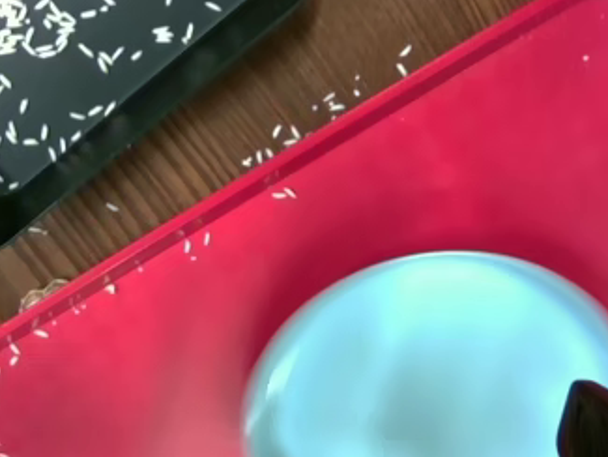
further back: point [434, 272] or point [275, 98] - Point [434, 272]
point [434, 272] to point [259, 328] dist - 3.5 inches
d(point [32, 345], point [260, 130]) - 6.0 inches
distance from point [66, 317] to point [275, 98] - 5.6 inches
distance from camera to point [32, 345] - 11.4 inches
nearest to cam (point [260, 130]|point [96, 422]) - Point [260, 130]
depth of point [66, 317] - 11.2 inches
